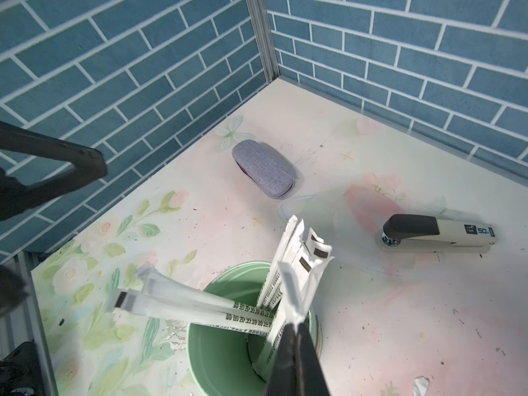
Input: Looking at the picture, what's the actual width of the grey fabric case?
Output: 5.7 cm
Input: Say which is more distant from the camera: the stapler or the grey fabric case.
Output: the grey fabric case
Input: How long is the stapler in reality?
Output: 15.0 cm
